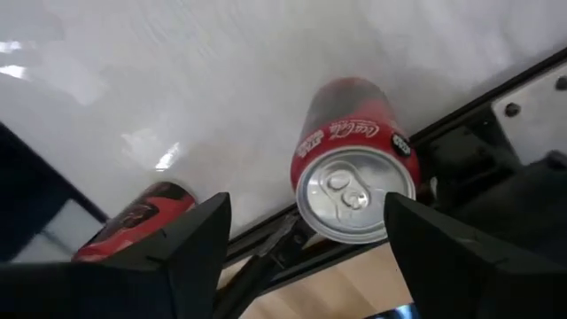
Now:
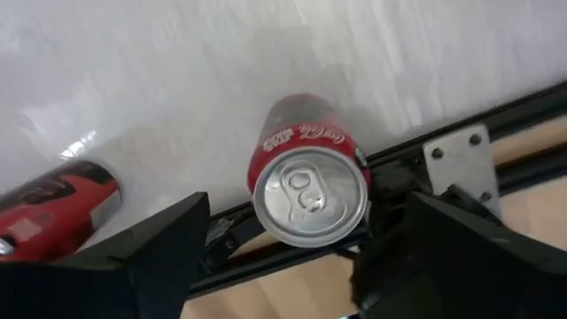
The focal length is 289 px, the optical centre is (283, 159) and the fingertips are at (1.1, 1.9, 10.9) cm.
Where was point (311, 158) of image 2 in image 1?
[346, 157]
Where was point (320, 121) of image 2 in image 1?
[353, 114]
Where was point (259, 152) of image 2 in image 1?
[295, 159]
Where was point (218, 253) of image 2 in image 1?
[288, 249]
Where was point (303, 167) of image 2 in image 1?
[340, 168]
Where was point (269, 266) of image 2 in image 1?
[342, 253]
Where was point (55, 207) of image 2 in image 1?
[145, 228]
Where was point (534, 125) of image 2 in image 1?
out of view
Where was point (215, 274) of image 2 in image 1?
[296, 264]
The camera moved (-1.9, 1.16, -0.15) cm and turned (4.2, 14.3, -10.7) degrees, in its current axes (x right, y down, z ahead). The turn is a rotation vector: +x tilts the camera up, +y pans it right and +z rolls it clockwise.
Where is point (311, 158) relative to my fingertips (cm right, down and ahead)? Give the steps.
Same point in image 1: (346, 157)
Lens distortion: small
Without the rotation = (346, 157) rotated by (-4.2, -14.3, 10.7) degrees = (271, 183)
Shift in x = 271 - 311 = -40 px
Pixels from centre = 271 - 283 = -12 px
Depth = (focal length * move right - pixels from centre * move ahead) / shift = (289 * (-1.9) - (-12) * (-0.15)) / (-40) = (-549.1 - 1.8) / (-40) = -550.9 / (-40) = 13.8 cm
Right of the camera = (x - centre x) * depth / focal length = (311 - 283) * 13.8 / 289 = 1.3 cm
Down from the camera = (y - centre y) * depth / focal length = (158 - 159) * 13.8 / 289 = 0.0 cm
Offset = (right, down, depth) - fingertips = (1.3, 0.0, 13.8) - (1.1, 1.9, 10.9) = (0.2, -1.9, 2.9) cm
Is that point where the fingertips would close? no
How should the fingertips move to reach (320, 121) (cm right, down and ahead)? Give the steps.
Same point in image 1: (353, 114)
Lens distortion: small
Without the rotation = (353, 114) rotated by (-4.2, -14.3, 10.7) degrees = (285, 143)
Shift in x = 285 - 320 = -35 px
Pixels from centre = 285 - 283 = 2 px
Depth = (focal length * move right - pixels from centre * move ahead) / shift = (289 * (-1.9) - 2 * (-0.15)) / (-35) = (-549.1 - (-0.3)) / (-35) = -548.8 / (-35) = 15.7 cm
Right of the camera = (x - centre x) * depth / focal length = (320 - 283) * 15.7 / 289 = 2.0 cm
Down from the camera = (y - centre y) * depth / focal length = (121 - 159) * 15.7 / 289 = -2.1 cm
Offset = (right, down, depth) - fingertips = (2.0, -2.1, 15.7) - (1.1, 1.9, 10.9) = (0.9, -4.0, 4.8) cm
Is that point where the fingertips would close? no
